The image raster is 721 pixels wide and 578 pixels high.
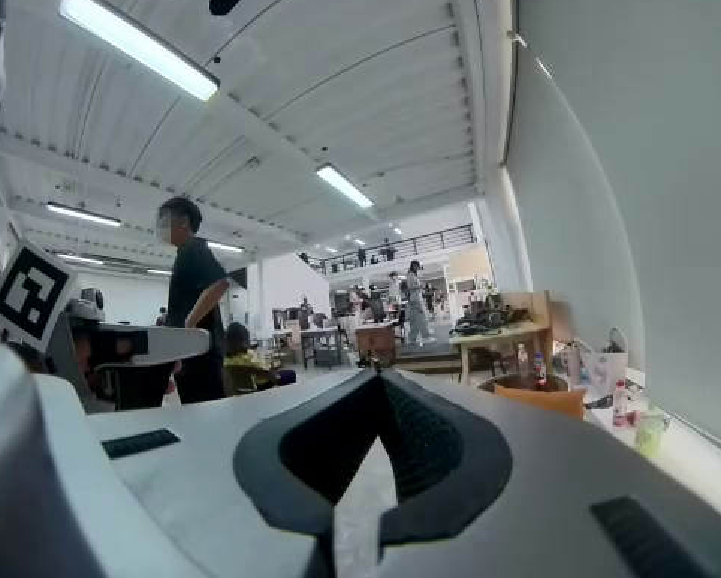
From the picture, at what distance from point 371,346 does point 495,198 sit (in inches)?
117.19

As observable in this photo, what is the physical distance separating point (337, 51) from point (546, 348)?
2.720 m

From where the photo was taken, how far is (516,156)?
165.3cm

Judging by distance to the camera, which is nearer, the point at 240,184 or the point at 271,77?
the point at 271,77

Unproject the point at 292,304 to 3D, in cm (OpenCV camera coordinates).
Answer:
(-156.3, 37.6, 517.8)

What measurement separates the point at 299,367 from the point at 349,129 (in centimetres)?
426.7

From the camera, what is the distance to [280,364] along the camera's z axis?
4680mm

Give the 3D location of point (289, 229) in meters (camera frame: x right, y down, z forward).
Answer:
(-1.473, -1.188, 4.471)

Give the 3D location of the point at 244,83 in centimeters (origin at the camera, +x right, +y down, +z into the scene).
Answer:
(-94.7, -155.3, 124.7)

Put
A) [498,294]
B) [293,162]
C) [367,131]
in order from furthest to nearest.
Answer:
[498,294] → [293,162] → [367,131]

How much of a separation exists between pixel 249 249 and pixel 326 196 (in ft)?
7.862

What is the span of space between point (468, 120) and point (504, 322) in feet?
6.920

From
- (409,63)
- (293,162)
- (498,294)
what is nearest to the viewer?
(409,63)

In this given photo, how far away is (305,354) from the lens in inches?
193.84

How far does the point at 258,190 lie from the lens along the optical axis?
2893mm

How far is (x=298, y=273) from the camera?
5342 millimetres

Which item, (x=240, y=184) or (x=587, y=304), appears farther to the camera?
(x=240, y=184)

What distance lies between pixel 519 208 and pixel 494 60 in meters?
1.542

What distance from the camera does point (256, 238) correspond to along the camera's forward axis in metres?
4.607

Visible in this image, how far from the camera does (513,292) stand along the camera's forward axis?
2.468 m

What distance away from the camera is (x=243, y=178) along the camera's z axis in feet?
8.326

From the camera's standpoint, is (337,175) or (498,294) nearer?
(337,175)

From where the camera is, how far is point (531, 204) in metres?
1.663
